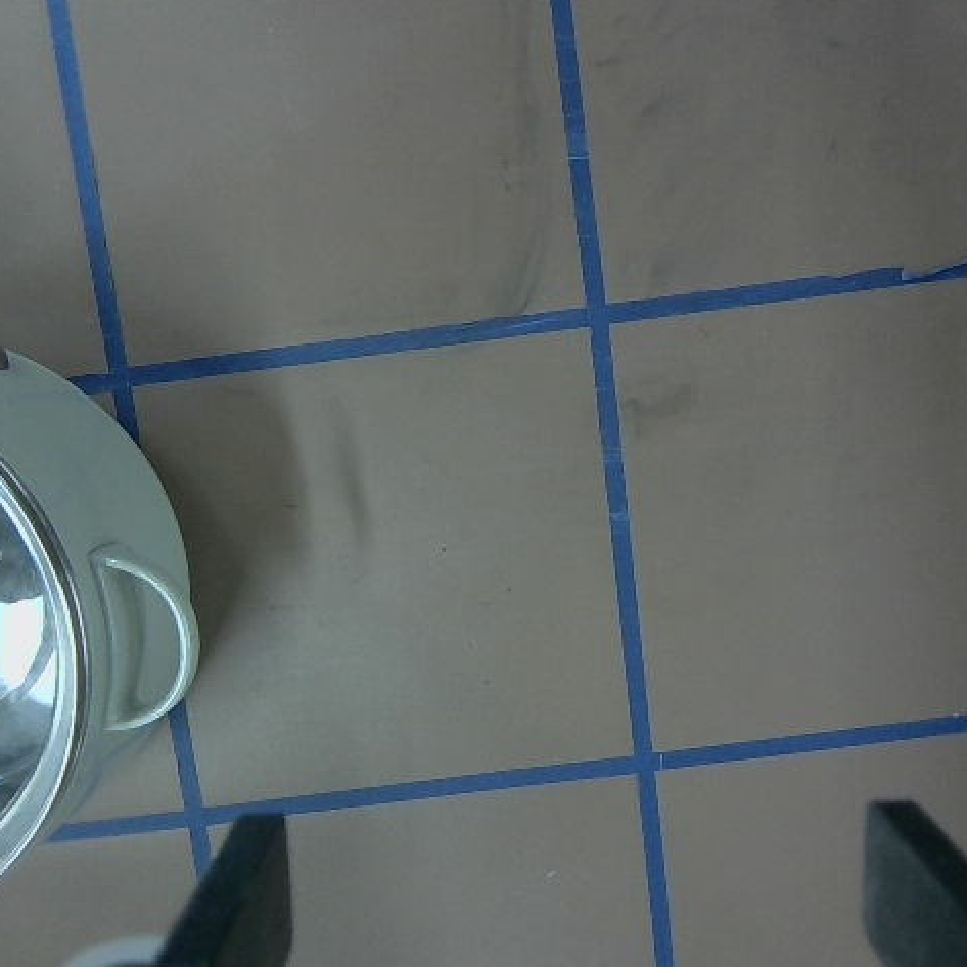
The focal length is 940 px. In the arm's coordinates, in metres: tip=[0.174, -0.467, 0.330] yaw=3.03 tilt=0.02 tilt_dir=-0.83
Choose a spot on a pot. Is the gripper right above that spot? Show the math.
Pot: at (19, 638)
Going straight down, the gripper lands at: (532, 536)
Error right in the picture ≈ -0.239 m
Error up in the picture ≈ -0.037 m
Picture right, in the arm's axes = (cos(yaw), sin(yaw)) = (cos(3.03), sin(3.03)) = (-0.994, 0.111)
Picture up, in the arm's axes = (-sin(yaw), cos(yaw)) = (-0.111, -0.994)
Move = error right · picture right + error up · picture up = -0.239 · (-0.994, 0.111) + (-0.037) · (-0.111, -0.994) = (0.242, 0.010) m
Goal = tip + move = (0.174, -0.467) + (0.242, 0.010) = (0.416, -0.457) m
Length of the move = √(0.242² + 0.010²) = 0.242 m
Lined up (within 0.02 m)? 0.242 ≥ 0.02, so no
